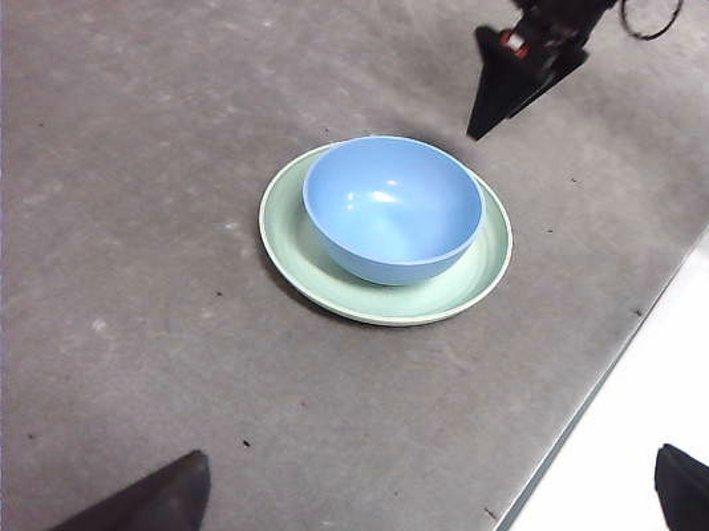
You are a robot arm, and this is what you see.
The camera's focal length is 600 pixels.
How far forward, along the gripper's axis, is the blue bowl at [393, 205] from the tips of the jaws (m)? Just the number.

0.402

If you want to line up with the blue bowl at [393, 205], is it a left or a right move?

left

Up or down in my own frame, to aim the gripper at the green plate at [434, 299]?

down

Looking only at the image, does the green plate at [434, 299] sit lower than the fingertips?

no

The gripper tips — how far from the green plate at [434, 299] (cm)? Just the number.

33.9

